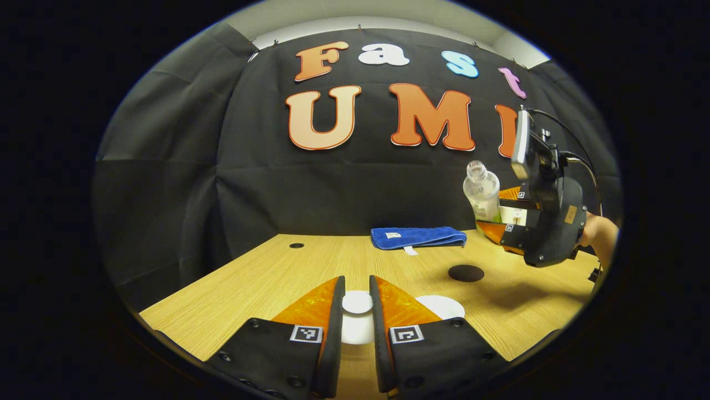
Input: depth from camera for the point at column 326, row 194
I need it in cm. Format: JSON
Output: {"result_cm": 69.9}
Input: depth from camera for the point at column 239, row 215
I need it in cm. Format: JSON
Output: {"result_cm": 66.0}
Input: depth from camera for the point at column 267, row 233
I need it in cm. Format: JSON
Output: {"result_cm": 72.4}
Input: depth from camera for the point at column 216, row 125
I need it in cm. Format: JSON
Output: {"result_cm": 51.0}
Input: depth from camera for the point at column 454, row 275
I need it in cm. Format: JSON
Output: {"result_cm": 35.9}
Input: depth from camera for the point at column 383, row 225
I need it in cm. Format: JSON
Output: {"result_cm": 72.0}
